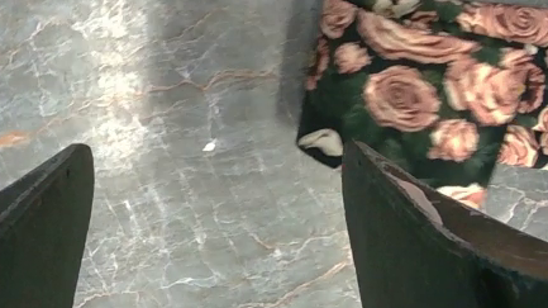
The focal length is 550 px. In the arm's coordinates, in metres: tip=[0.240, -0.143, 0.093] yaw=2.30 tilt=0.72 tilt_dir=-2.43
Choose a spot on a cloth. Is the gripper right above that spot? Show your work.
Cloth: pixel (468, 85)
Spot straight below the gripper: (214, 99)
Gap right in the picture ≈ 0.078 m
Gap up in the picture ≈ 0.016 m
Picture right, in the arm's axes = (cos(yaw), sin(yaw)) = (cos(2.30), sin(2.30)) = (-0.666, 0.746)
Picture up, in the arm's axes = (-sin(yaw), cos(yaw)) = (-0.746, -0.666)
Move = gap right × picture right + gap up × picture up = 0.078 × (-0.666, 0.746) + 0.016 × (-0.746, -0.666) = (-0.064, 0.048) m
New position = tip + move = (0.240, -0.143) + (-0.064, 0.048) = (0.176, -0.095) m
Length of the move = √((-0.064)² + 0.048²) = 0.080 m
Lined up (within 0.02 m)? 0.080 ≥ 0.02, so no
